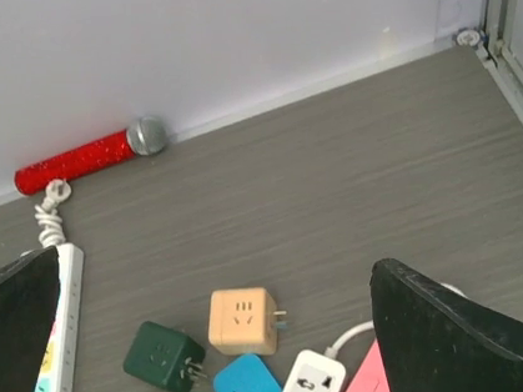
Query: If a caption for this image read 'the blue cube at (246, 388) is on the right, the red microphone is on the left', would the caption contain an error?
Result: no
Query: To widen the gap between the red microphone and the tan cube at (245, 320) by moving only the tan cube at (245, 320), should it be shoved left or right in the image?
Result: right
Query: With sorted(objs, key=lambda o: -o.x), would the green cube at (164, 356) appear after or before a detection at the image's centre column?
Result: after
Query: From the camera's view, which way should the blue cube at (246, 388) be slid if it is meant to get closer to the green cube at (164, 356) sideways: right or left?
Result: left
